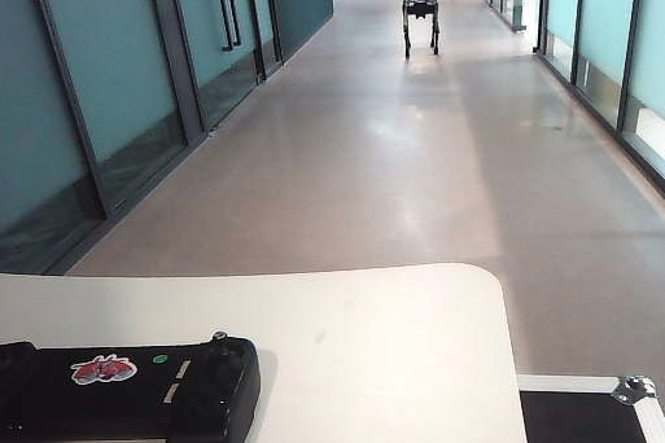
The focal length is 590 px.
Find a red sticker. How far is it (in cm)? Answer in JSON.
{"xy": [109, 368], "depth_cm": 44.2}
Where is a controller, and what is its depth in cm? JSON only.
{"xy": [191, 395], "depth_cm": 39.5}
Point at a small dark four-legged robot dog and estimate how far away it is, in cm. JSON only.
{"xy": [418, 7], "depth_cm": 555.3}
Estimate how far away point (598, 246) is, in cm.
213.2
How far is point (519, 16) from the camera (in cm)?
578.1
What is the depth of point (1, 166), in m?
1.859
